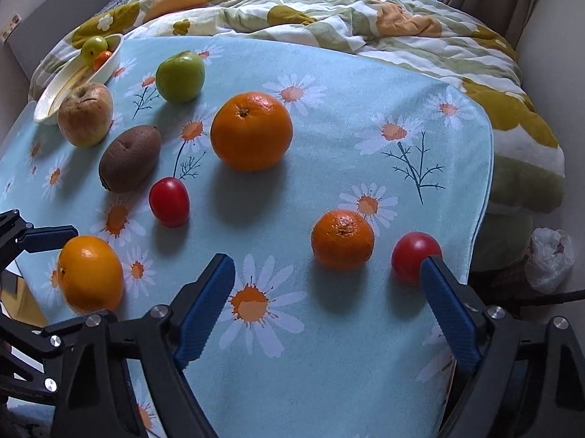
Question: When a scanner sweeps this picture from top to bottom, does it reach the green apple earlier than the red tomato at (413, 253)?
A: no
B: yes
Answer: B

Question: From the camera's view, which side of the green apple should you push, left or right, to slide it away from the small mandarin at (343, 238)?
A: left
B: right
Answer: B

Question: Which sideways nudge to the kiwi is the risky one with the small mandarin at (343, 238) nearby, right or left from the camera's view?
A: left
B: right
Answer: B

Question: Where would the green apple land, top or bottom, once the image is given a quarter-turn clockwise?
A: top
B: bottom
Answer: A

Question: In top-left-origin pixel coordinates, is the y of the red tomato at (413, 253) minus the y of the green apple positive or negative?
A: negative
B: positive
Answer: B

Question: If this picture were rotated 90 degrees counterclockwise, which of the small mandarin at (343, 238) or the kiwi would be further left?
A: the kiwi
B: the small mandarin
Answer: A

